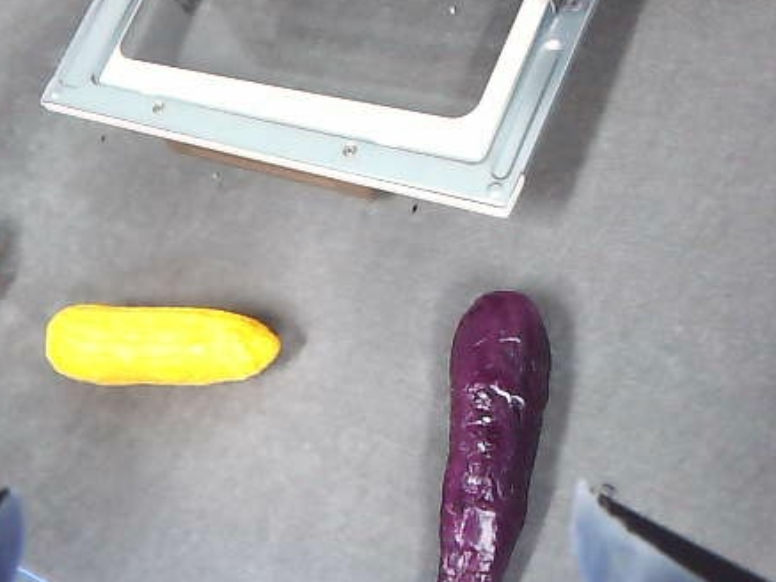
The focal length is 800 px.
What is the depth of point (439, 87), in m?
0.43
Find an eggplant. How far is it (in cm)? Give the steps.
Location: (490, 465)
Endpoints: (443, 484), (528, 490)
Size in the image = √((528 - 443)² + (490 - 484)²) = 85 px
Physical size ≈ 3.5 cm
Depth = focal length × physical size / size in the image = 800 × 3.5 / 85 = 32.9 cm
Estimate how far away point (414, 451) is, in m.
0.38
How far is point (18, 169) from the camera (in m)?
0.53
